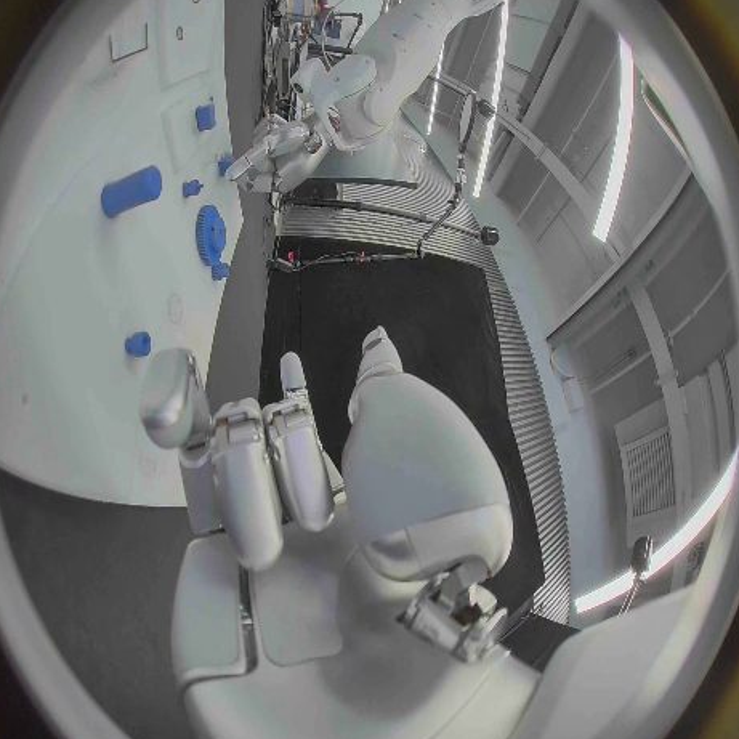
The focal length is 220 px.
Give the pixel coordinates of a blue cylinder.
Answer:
(127, 189)

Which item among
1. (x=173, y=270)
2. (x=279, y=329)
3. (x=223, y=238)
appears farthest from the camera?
(x=279, y=329)

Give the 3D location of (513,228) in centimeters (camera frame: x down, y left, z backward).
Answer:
(-150.1, -192.6, -229.2)

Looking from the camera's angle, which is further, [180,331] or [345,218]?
[345,218]

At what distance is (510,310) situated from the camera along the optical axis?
1539 millimetres

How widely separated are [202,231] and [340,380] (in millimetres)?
783

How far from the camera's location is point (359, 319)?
3.479 ft

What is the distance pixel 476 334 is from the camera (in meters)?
1.307

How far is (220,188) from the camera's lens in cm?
22.7

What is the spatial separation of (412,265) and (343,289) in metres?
0.491

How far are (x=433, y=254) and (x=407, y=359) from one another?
729 mm

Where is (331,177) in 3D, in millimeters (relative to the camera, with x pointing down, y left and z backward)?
(-444, 105, -525)

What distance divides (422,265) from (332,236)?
582mm

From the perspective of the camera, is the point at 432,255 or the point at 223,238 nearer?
the point at 223,238

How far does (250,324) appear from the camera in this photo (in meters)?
0.469

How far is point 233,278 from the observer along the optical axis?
1.082ft

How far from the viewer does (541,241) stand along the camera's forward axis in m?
2.080

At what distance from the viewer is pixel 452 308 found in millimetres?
1292
